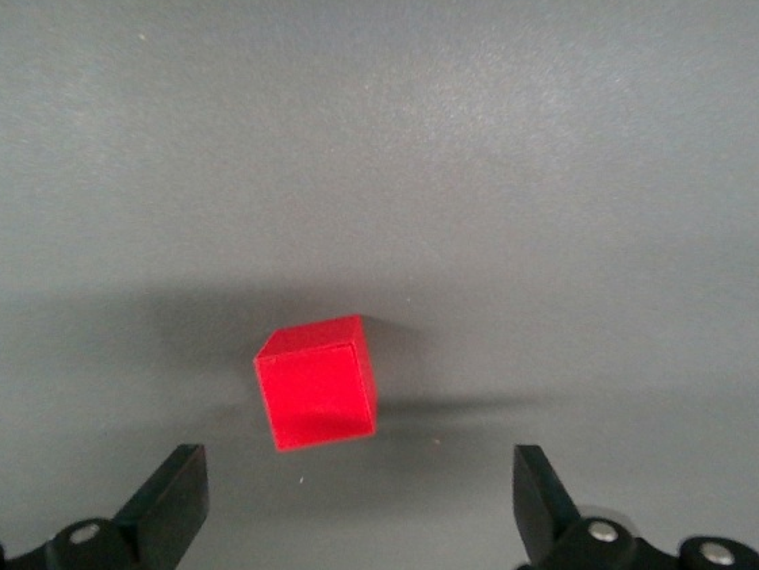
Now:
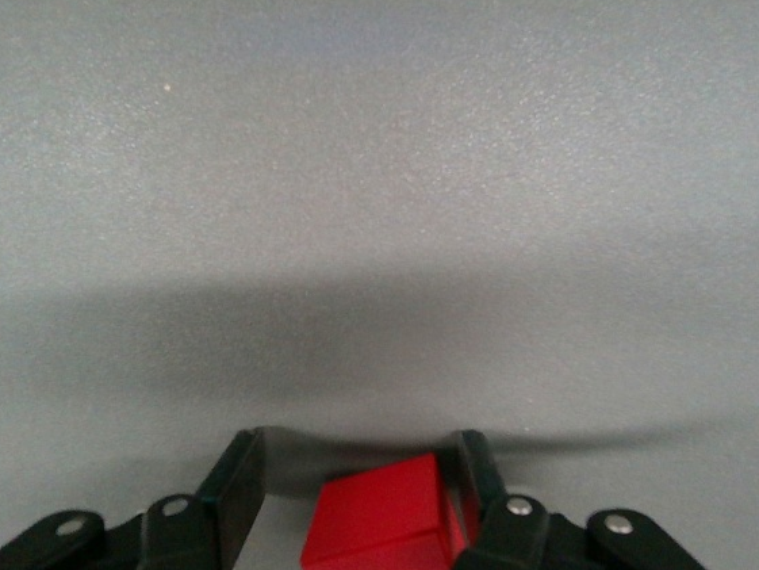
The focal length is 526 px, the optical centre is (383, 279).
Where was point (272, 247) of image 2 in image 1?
[220, 160]
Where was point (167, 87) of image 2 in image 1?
[141, 36]
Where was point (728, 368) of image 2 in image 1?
[551, 257]
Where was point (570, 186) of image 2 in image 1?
[438, 120]
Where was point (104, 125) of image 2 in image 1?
[93, 64]
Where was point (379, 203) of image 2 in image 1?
[300, 129]
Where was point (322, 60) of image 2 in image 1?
[258, 21]
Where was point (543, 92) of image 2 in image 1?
[419, 50]
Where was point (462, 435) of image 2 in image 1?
on the gripper
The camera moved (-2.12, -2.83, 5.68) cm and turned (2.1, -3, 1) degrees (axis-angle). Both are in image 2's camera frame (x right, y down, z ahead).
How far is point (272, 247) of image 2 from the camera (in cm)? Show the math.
Same point in image 1: (220, 160)
Lens distortion: small
With the camera's turn undone = (220, 160) rotated by (-2.1, 3, -1) degrees = (249, 184)
Disparity in y = 184 - 247 = -63 px
Pixels from centre = 184 - 279 = -95 px
Depth = (focal length * move down - pixels from centre * move ahead) / disparity = (526 * (-2.83) - (-95) * 5.68) / (-63) = (-1488.58 - (-539.6)) / (-63) = -948.98 / (-63) = 15.1 cm
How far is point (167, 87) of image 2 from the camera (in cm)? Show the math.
Same point in image 1: (141, 36)
Lens distortion: small
With the camera's turn undone = (141, 36) rotated by (-2.1, 3, -1) degrees = (173, 68)
Disparity in y = 68 - 87 = -19 px
Pixels from centre = 68 - 279 = -211 px
Depth = (focal length * move down - pixels from centre * move ahead) / disparity = (526 * (-2.83) - (-211) * 5.68) / (-19) = (-1488.58 - (-1198.48)) / (-19) = -290.1 / (-19) = 15.3 cm
